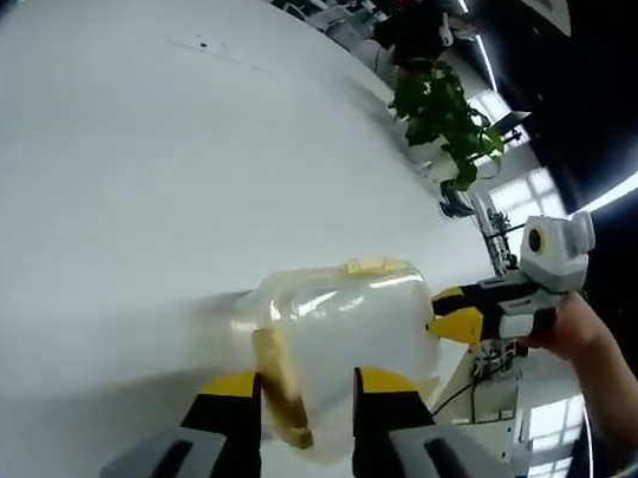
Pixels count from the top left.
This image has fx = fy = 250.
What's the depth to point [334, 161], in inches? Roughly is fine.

13 inches

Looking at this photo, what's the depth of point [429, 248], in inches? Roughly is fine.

19 inches

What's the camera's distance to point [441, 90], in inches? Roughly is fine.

19 inches

